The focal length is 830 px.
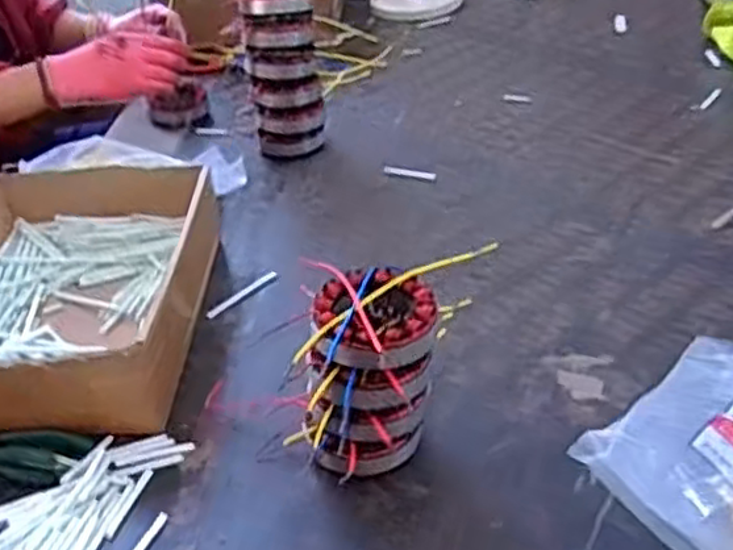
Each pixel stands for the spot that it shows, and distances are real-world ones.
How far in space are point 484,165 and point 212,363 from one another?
1.441 feet

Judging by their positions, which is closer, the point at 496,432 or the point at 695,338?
the point at 496,432

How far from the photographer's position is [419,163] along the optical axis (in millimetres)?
1029

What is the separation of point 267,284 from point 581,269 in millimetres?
303

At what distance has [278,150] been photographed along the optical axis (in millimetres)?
1046

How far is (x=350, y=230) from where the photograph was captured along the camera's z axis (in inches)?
35.45

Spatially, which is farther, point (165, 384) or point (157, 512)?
point (165, 384)

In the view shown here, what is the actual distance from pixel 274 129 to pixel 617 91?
0.461 meters

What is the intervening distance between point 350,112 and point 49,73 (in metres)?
0.394

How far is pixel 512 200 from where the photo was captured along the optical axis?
0.930 meters

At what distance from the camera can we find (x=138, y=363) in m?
0.615

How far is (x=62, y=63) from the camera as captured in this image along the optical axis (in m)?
1.008

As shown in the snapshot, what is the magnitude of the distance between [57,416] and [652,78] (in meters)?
0.901

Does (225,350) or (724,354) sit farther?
(225,350)

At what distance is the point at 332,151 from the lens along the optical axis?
3.511ft

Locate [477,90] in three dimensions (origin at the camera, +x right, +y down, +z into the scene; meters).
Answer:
(0.153, -0.257, 1.198)

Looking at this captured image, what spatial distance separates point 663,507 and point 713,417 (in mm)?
85

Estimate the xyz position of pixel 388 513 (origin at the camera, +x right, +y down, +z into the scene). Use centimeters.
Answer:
(1.5, 16.8, 57.8)

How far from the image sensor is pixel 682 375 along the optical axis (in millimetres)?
654

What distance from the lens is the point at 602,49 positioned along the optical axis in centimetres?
126.7

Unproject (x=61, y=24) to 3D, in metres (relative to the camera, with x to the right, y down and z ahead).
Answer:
(-0.465, -0.379, 1.271)

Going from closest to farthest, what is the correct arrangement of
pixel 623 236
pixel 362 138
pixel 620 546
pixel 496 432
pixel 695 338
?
pixel 620 546 → pixel 496 432 → pixel 695 338 → pixel 623 236 → pixel 362 138

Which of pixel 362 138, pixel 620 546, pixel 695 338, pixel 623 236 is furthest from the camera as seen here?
pixel 362 138
